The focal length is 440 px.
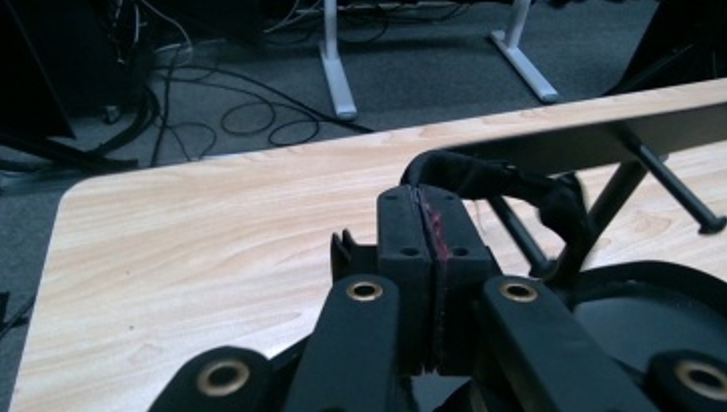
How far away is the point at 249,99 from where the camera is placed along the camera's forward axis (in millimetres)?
1469

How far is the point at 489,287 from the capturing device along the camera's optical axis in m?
0.074

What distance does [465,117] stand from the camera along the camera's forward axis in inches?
57.47

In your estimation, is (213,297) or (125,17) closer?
(213,297)

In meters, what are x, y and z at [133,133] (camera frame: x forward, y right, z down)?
(1.315, -0.697, -0.222)

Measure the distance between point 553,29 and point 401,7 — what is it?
2.283 feet

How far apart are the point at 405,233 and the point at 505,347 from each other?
0.110ft

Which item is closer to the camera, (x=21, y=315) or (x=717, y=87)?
(x=717, y=87)

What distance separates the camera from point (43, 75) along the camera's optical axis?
1093mm

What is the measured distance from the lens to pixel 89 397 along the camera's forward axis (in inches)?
10.60

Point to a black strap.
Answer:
[507, 185]

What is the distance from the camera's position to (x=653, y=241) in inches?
14.15

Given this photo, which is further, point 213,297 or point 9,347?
point 9,347

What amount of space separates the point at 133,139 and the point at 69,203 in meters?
1.069

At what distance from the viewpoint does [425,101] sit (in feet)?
4.955

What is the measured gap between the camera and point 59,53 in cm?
118.7

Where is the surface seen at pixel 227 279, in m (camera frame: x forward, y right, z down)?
(0.325, -0.101, 0.054)

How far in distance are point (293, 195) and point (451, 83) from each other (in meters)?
1.340
